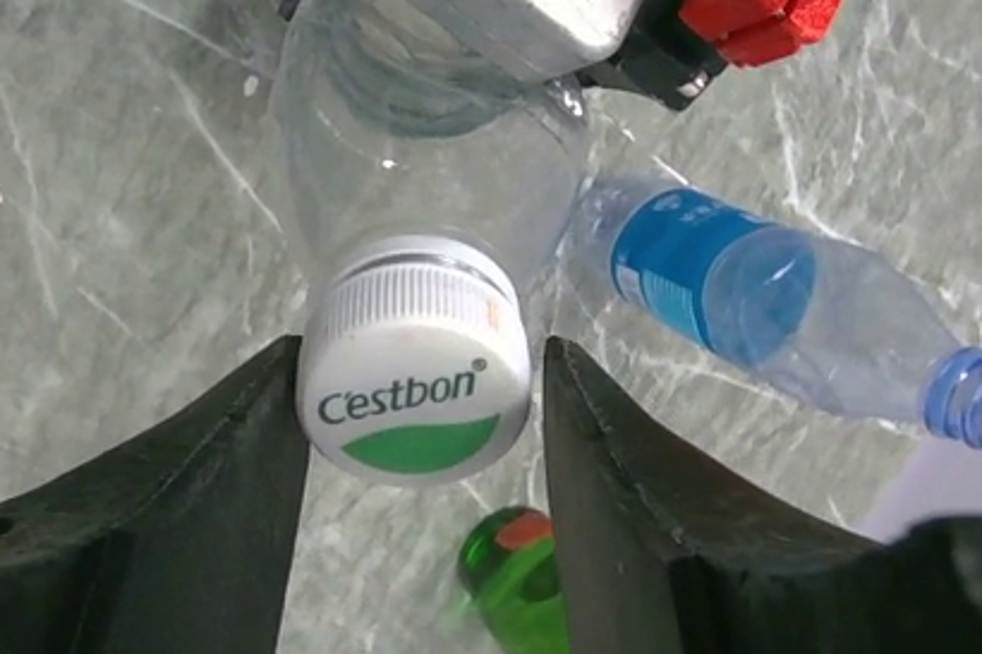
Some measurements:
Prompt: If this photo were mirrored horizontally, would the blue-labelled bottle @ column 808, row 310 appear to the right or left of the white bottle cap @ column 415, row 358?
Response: left

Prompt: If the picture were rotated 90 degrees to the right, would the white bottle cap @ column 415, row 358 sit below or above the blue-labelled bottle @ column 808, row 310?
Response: above

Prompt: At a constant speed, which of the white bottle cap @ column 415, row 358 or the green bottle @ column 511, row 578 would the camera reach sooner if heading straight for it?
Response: the white bottle cap

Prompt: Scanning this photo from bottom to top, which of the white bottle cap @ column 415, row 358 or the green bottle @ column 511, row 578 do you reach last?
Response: the white bottle cap

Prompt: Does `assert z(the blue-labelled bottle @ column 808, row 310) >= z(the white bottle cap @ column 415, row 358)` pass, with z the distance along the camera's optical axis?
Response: yes

